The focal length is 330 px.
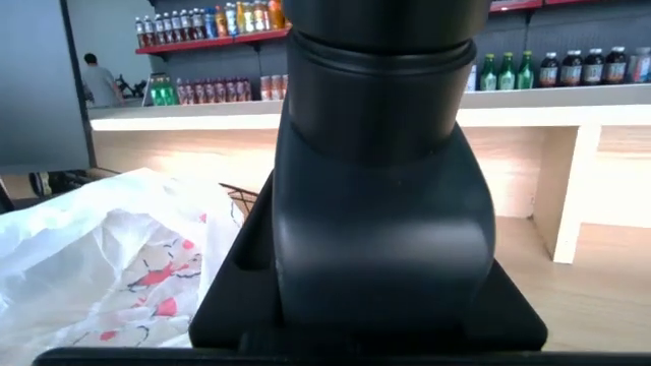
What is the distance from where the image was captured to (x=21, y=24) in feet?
1.80

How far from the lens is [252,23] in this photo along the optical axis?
73.43 inches

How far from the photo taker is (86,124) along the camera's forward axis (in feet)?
1.91

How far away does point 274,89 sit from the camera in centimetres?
192.1

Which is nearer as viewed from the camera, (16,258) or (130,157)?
(16,258)

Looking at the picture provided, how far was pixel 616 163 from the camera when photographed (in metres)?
0.41

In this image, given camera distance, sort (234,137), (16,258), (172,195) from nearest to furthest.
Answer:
(16,258) < (172,195) < (234,137)

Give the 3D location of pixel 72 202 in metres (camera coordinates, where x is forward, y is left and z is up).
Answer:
(0.344, 0.264, -0.022)

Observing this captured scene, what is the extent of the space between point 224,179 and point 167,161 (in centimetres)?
14.2

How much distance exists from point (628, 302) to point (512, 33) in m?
1.67

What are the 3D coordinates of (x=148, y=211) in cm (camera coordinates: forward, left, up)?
(40.9, 21.9, -3.8)

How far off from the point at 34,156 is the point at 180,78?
6.167 ft

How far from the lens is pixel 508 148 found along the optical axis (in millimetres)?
463

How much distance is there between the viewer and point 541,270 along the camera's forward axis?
1.288 feet

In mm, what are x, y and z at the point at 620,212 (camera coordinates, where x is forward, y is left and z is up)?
(436, -393, -42)

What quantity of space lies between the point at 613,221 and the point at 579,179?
0.481 ft

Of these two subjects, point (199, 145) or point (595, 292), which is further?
point (199, 145)

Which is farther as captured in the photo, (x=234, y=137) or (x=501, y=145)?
(x=234, y=137)

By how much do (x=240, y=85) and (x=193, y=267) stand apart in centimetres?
170.5

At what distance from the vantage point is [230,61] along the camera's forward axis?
7.015 feet

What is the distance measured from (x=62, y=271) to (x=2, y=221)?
83 mm

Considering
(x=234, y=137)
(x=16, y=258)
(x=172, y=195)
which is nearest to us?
(x=16, y=258)

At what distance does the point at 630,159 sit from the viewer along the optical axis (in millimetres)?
404
